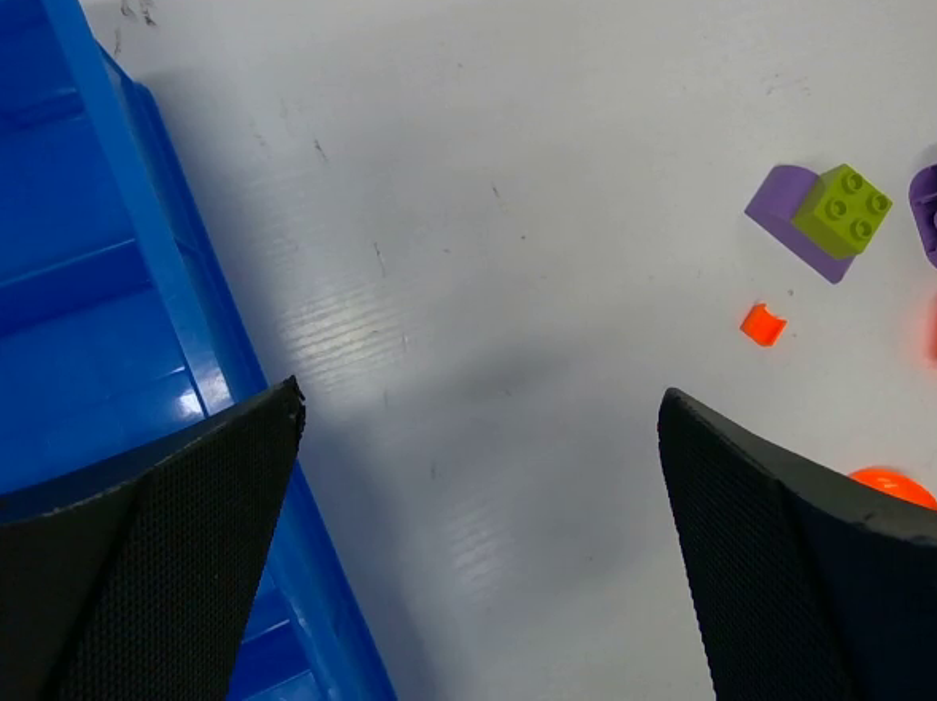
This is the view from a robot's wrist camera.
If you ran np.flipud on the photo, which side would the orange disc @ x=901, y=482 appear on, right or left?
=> right
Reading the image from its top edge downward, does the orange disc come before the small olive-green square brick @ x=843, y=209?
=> no
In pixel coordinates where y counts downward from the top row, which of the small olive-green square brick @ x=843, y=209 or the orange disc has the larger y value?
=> the orange disc
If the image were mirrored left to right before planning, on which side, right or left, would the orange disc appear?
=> left
